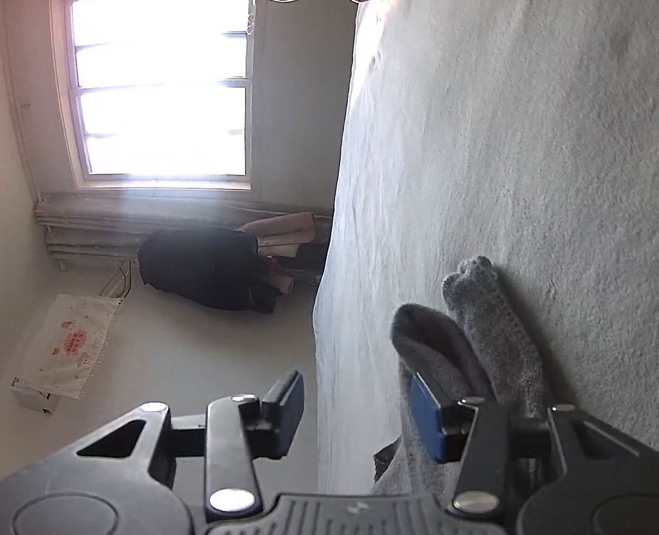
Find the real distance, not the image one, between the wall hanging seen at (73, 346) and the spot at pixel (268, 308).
4.3 ft

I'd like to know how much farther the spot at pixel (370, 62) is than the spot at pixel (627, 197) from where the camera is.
2.1 ft

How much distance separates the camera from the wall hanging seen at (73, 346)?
7.2 ft

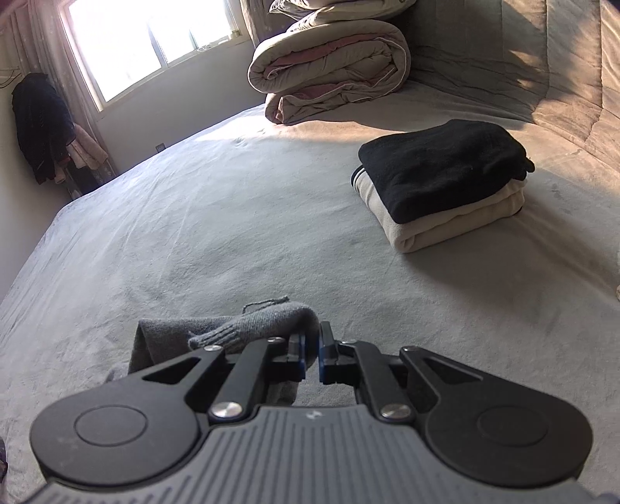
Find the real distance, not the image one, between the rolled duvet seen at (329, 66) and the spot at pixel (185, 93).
5.8 ft

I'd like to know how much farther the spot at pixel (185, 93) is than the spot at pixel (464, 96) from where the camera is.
4.4 ft

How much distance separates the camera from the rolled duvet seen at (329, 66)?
2.4 ft

